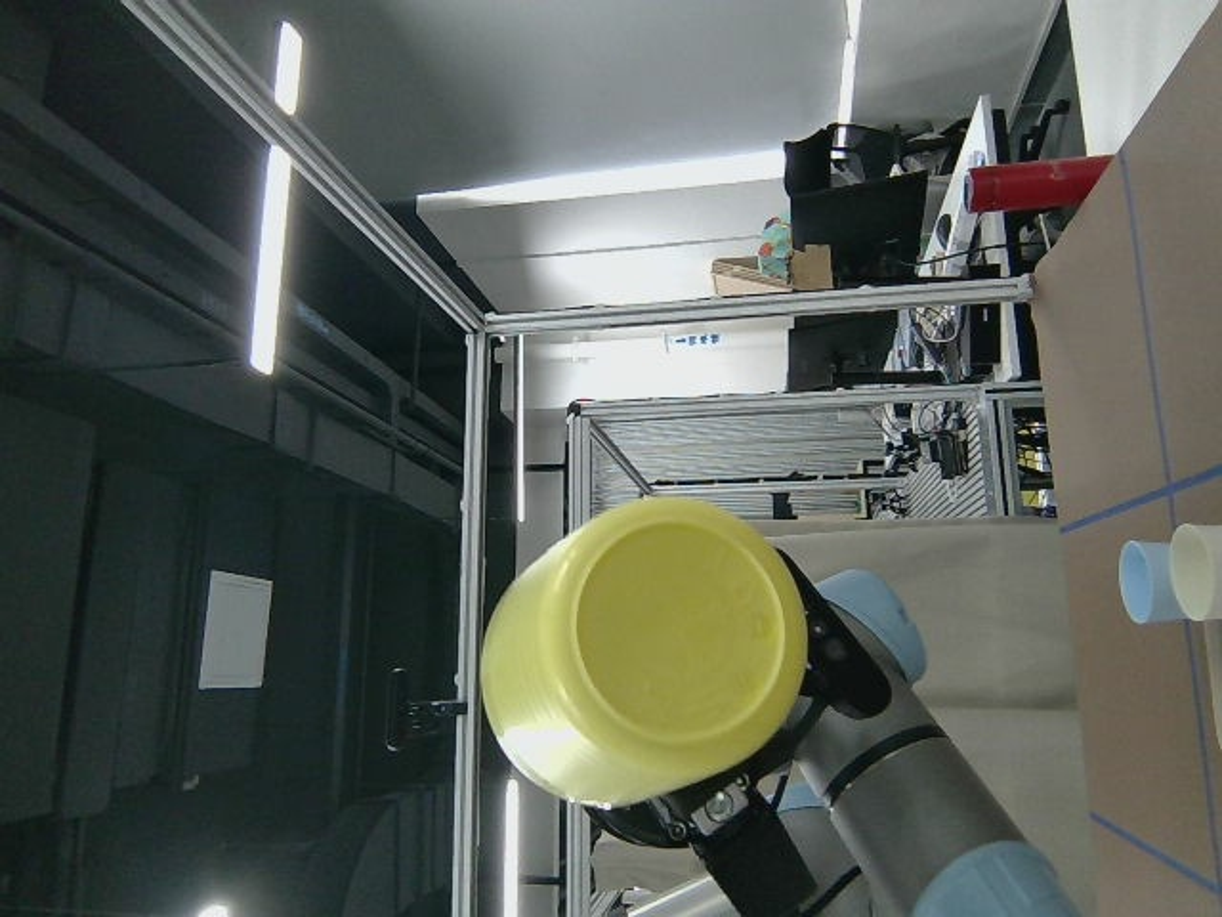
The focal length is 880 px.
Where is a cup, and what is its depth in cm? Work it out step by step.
Location: (1148, 591)
Opposite edges: (1139, 541), (1157, 621)
Apparent size = √((1157 − 1139)² + (621 − 541)²) = 82 px
True size ≈ 7.4 cm
Depth = focal length × true size / apparent size = 880 × 7.4 / 82 = 79.4 cm
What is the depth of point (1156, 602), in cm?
78.4
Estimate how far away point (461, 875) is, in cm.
136.4
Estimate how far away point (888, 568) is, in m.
1.87
